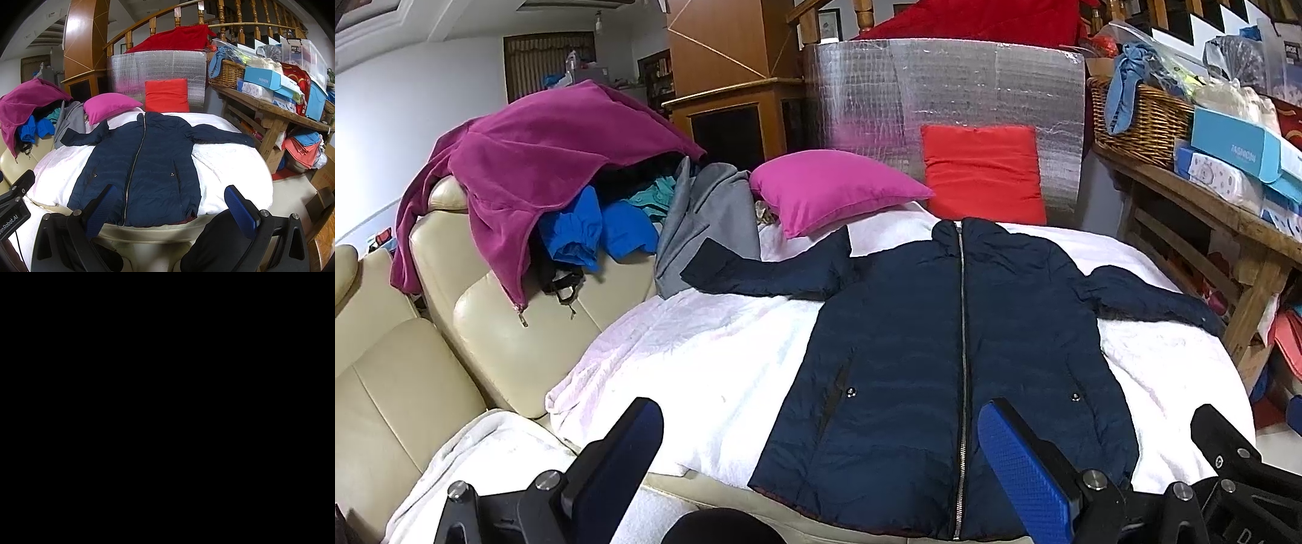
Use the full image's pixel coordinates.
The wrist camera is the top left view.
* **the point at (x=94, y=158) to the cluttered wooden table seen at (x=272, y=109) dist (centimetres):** 92.3
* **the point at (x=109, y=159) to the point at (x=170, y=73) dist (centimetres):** 103.1
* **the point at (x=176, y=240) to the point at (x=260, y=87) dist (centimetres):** 88.6
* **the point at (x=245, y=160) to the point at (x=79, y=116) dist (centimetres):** 110.4
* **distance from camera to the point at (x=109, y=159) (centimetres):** 50.2
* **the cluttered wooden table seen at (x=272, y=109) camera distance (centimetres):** 50.1
